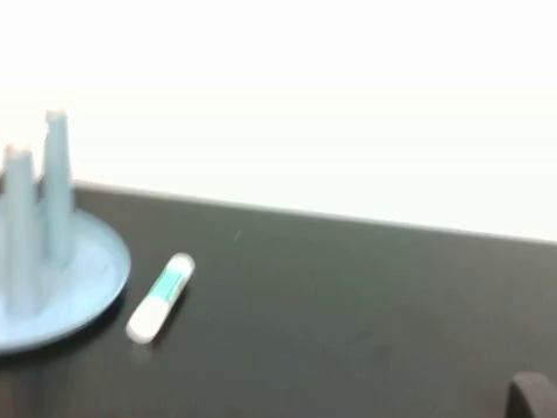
> Along the viewing direction, how far away is the stand at 13,291?
47.5 cm
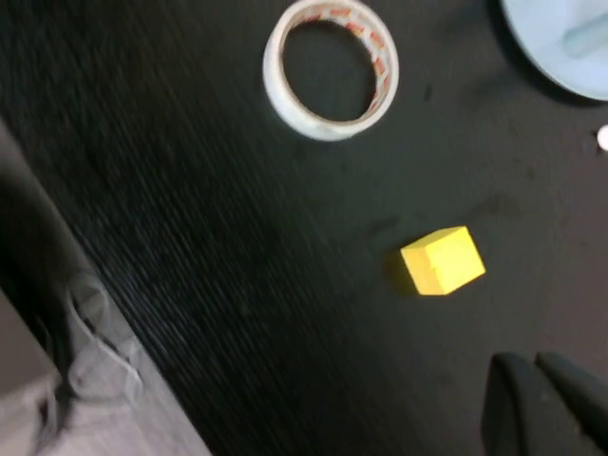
> Along the viewing direction, how far away is the yellow cube at 443,259?
38.4 cm
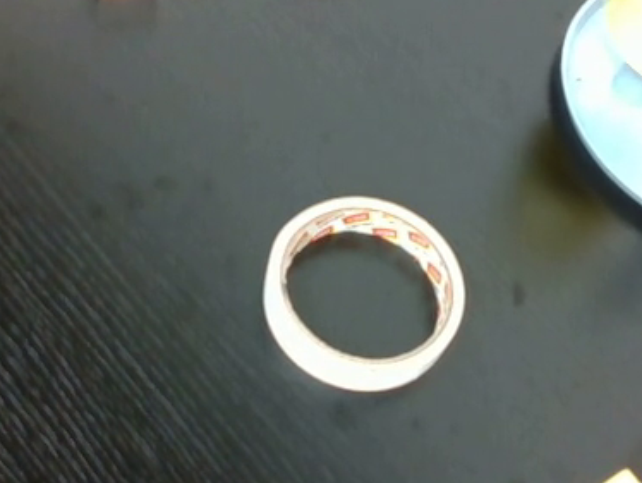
> Along the viewing direction, how far away is the surface at 16,133?
49.9 cm
